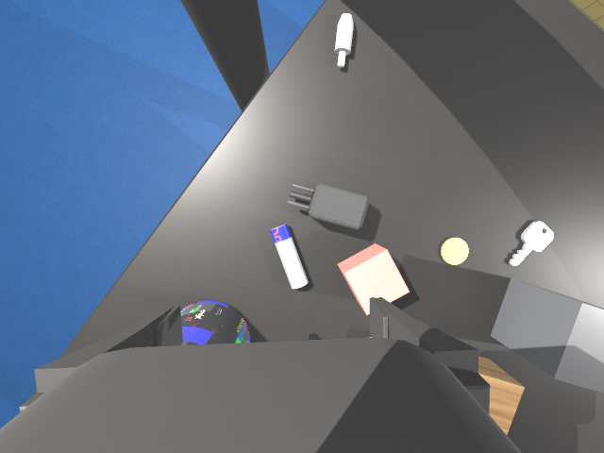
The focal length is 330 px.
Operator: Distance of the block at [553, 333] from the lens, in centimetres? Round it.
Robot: Approximately 22 centimeters.
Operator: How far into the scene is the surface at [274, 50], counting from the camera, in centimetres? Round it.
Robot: Approximately 116 centimeters.
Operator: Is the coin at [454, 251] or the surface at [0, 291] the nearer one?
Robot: The coin at [454, 251].
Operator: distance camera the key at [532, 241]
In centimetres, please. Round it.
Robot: Approximately 27 centimeters.
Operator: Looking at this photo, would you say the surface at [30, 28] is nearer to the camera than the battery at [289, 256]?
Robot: No.
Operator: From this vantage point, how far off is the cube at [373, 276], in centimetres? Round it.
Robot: Approximately 24 centimeters.
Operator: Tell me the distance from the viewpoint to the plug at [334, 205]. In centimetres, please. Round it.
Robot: Approximately 23 centimeters.
